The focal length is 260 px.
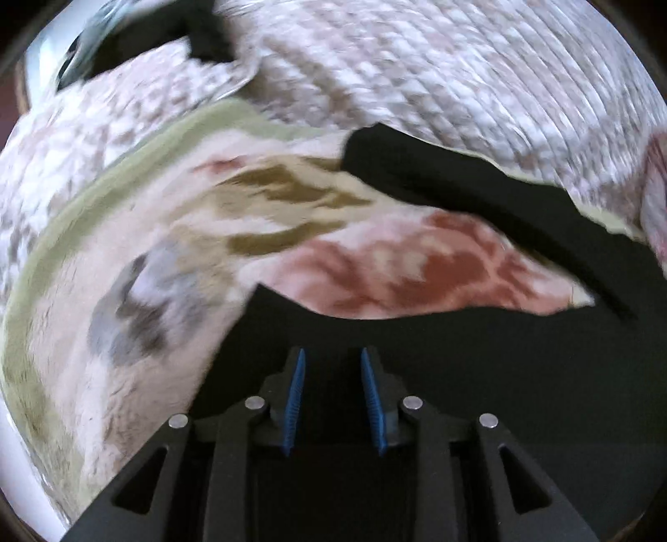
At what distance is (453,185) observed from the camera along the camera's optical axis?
0.197 meters

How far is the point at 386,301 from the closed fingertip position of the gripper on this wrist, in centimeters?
5.0

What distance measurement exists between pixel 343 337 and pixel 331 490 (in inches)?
2.88

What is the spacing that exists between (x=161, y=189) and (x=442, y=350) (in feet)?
0.827

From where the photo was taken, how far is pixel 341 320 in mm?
137

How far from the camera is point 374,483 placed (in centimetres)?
8.0

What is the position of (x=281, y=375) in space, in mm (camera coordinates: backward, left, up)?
(-92, 18, -34)

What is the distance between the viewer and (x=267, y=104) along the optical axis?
0.336 meters

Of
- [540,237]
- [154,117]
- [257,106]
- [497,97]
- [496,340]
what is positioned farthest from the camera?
[257,106]

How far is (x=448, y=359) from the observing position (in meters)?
0.115

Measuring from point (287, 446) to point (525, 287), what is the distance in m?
0.185

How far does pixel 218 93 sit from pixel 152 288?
1.069ft

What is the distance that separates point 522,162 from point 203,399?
48.2 centimetres

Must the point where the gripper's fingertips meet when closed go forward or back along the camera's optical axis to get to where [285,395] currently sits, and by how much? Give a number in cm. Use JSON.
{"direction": "back", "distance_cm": 4.9}

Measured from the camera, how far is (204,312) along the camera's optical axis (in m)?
0.114

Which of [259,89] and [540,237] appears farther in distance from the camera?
[259,89]

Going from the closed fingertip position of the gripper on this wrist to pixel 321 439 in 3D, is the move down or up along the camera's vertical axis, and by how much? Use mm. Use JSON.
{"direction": "down", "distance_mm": 28}

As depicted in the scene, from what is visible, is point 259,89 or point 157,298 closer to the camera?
point 157,298

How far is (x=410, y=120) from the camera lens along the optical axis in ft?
1.011

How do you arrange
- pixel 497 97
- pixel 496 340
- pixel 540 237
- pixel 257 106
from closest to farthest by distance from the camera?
pixel 496 340 → pixel 540 237 → pixel 497 97 → pixel 257 106

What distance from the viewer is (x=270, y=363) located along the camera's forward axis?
0.110 m

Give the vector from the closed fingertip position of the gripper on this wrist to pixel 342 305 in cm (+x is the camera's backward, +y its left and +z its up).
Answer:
(-2.2, -0.8, 2.4)

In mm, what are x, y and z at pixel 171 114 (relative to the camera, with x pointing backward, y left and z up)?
(-207, 184, 202)

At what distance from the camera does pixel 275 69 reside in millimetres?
276

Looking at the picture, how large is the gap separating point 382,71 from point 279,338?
383 millimetres

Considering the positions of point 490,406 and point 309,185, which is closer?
point 490,406

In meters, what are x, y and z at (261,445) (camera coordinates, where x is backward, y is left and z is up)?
(-0.063, 0.020, -0.046)
